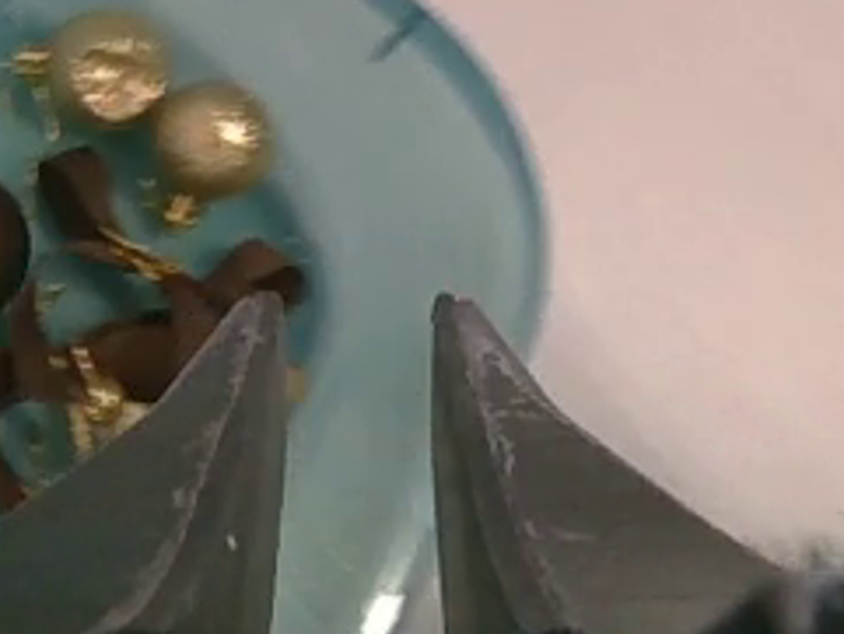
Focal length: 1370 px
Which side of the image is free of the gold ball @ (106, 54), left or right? right
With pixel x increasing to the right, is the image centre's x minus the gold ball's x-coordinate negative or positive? positive
